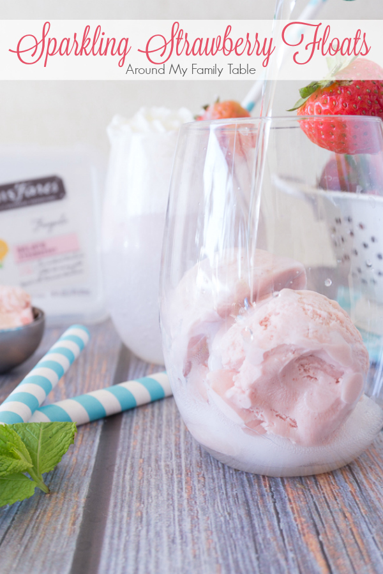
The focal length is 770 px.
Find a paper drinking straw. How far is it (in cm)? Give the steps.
Position in the image: (106, 400)
Edges: (29, 421), (170, 385)
Apparent size = sqrt((170 - 29)**2 + (421 - 385)**2) = 146 px
True size ~ 6.2 cm
Distance = focal length * true size / apparent size = 770 * 6.2 / 146 = 32.7 cm
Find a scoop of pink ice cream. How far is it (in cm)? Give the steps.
Position in the image: (291, 367)
Edges: (205, 379), (367, 356)
Apparent size = sqrt((367 - 205)**2 + (379 - 356)**2) = 164 px
True size ~ 5.3 cm
Distance = focal length * true size / apparent size = 770 * 5.3 / 164 = 24.9 cm
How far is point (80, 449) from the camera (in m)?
0.30
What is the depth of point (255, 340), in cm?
24.6
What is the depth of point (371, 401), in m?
0.27
